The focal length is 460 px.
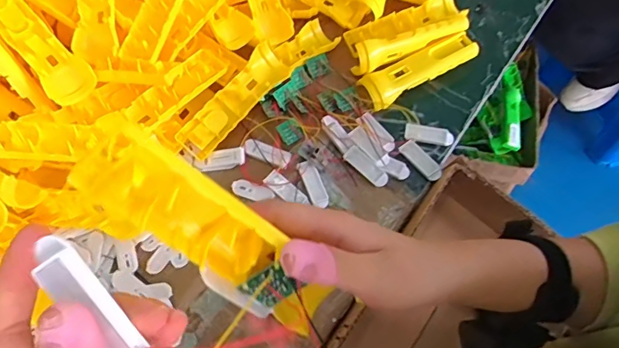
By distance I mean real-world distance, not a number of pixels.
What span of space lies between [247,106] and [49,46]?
0.725 ft

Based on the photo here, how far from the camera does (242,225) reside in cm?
21.8

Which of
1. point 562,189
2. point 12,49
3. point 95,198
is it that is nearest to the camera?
point 95,198

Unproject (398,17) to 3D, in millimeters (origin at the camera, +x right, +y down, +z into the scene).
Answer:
(122, -215, 631)

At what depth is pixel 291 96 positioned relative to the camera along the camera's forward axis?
573mm

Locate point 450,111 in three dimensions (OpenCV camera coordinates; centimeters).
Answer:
(18.3, -8.2, 59.8)

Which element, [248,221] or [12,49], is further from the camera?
[12,49]

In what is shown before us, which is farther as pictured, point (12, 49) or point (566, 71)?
point (566, 71)

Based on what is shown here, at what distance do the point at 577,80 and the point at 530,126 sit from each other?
0.413 metres

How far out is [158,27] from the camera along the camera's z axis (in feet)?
1.667

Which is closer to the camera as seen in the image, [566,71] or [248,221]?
[248,221]

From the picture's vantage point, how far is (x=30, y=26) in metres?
0.493

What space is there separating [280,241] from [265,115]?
1.134 feet

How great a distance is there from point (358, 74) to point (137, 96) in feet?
0.909

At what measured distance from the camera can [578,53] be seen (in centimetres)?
136.0

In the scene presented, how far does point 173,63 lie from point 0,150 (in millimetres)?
195

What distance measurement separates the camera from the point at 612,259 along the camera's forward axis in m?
0.342

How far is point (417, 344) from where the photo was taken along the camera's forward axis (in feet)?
1.734

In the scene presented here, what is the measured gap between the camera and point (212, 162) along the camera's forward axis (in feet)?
1.760

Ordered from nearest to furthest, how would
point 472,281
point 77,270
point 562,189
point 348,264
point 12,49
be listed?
point 77,270, point 348,264, point 472,281, point 12,49, point 562,189

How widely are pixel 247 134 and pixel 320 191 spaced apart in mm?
111

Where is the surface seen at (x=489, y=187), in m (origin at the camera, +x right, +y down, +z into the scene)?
(0.211, 0.016, 0.536)

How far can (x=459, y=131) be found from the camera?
0.576 meters
